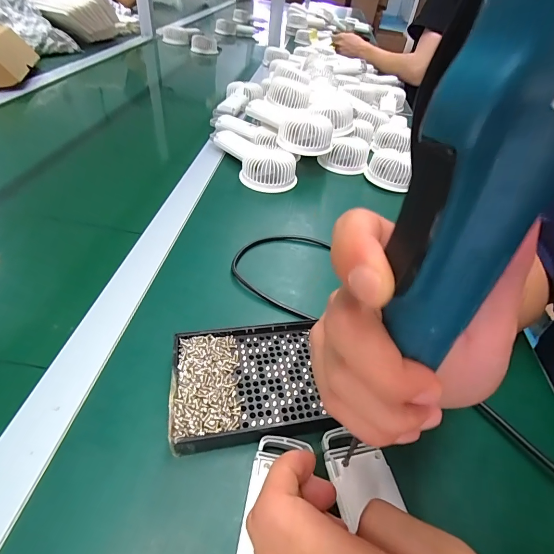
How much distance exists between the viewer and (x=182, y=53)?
113.1 cm

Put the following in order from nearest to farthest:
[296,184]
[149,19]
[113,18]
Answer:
[296,184]
[113,18]
[149,19]

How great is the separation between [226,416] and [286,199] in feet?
1.102

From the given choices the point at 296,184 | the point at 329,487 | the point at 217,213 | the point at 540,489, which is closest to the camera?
the point at 329,487

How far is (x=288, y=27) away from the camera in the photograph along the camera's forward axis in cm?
134.4

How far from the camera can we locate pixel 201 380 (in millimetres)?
249

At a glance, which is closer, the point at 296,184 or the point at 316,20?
the point at 296,184

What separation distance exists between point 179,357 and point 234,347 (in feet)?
0.151

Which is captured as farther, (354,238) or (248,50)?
(248,50)

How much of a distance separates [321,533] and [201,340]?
7.00 inches

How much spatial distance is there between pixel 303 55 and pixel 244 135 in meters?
0.654

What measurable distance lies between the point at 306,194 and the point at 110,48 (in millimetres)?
927

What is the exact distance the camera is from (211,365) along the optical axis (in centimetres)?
26.0

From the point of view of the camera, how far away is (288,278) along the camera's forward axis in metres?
0.372

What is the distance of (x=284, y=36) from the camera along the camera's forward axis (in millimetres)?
1372

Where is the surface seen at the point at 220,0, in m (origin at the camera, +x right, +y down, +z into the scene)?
(-0.324, -1.584, 1.876)

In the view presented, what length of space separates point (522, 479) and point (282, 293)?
9.73 inches

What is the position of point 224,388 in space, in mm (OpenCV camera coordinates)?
(-40, 86, 251)

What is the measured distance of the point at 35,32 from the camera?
808 mm

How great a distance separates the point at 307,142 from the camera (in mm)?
502

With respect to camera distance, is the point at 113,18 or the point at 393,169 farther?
the point at 113,18

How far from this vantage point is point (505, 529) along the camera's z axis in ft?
0.739

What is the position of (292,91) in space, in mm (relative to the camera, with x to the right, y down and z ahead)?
(28, -339, 598)
